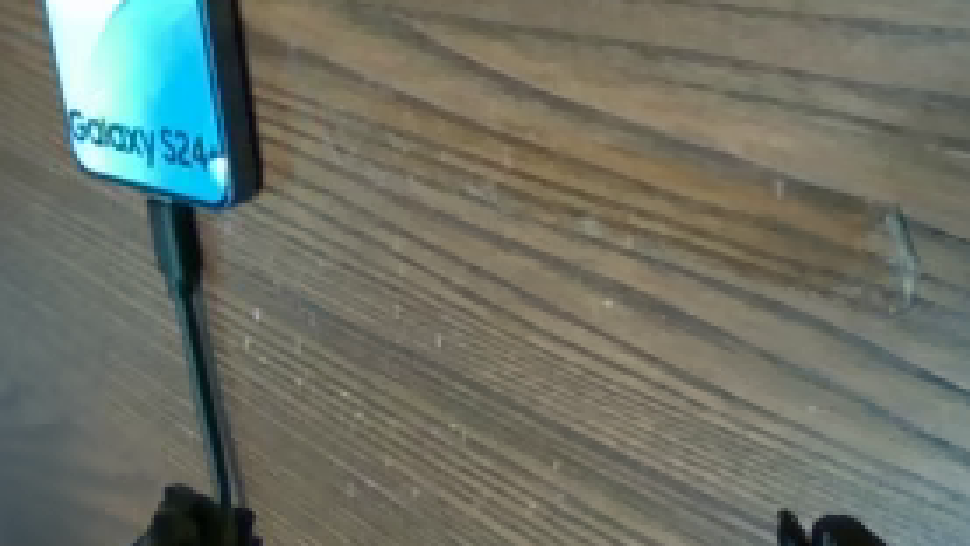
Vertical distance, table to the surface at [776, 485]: 0.0in
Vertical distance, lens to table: 5.9in
